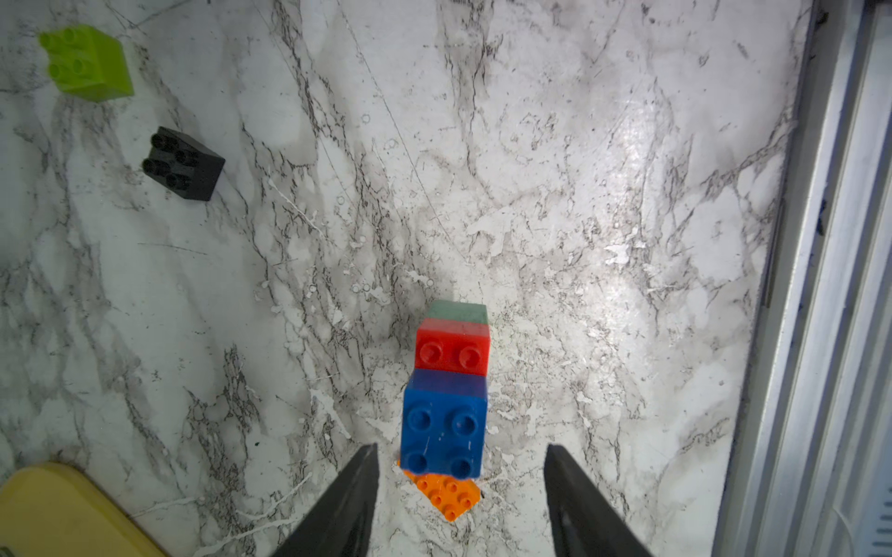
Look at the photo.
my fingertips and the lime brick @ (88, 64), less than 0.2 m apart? Nope
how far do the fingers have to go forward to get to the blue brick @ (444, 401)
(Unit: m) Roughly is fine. 0.02 m
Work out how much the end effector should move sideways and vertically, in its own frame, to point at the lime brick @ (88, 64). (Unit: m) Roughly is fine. Left by 0.22 m / up by 0.11 m
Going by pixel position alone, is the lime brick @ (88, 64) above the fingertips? Yep
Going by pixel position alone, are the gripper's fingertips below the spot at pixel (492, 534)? Nope
